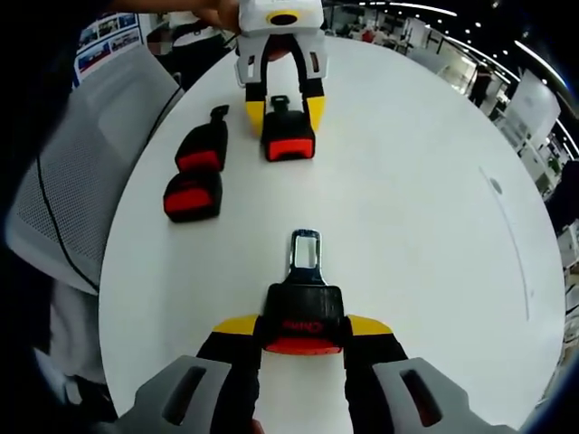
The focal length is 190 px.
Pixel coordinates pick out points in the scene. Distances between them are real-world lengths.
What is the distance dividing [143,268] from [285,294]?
0.14m

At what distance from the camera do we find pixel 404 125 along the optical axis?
0.26m

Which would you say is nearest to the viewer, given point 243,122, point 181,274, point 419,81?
point 181,274

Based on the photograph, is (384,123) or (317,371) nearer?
(317,371)

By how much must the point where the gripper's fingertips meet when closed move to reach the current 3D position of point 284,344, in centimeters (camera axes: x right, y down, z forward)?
(-1.1, 0.9, -2.8)

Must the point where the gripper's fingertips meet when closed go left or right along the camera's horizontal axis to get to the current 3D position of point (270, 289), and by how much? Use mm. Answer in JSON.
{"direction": "left", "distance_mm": 20}

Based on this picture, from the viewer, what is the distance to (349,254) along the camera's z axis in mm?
152

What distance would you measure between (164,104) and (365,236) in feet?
1.44

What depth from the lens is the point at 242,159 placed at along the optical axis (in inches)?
7.85

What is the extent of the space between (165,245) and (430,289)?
24.9 cm

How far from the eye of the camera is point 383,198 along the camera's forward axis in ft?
0.59

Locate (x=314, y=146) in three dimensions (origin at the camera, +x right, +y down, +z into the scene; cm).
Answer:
(1.9, -8.1, 18.7)

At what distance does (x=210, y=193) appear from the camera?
0.15 meters

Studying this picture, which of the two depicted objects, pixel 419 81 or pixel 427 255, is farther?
pixel 419 81

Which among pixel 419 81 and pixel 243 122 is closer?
pixel 243 122

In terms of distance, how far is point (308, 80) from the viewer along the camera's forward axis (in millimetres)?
167

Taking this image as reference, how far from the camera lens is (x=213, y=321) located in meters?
0.12

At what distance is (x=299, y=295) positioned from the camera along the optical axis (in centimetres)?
11.4

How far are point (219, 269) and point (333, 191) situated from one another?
4.94 inches

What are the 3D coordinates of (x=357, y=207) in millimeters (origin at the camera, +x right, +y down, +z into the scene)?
(58, -16, 174)

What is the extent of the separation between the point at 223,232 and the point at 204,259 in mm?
29

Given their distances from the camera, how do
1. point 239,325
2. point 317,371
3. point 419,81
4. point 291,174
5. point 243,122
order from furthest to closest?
point 419,81
point 243,122
point 291,174
point 317,371
point 239,325

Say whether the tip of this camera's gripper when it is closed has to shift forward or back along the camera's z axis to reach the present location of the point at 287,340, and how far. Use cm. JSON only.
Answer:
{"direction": "back", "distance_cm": 2.8}

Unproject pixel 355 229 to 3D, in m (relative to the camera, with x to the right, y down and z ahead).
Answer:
(0.052, 0.004, 0.163)

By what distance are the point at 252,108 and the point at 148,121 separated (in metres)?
0.25

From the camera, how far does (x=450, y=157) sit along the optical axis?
0.747 feet

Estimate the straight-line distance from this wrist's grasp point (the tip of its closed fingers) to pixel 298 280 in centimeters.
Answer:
2.3
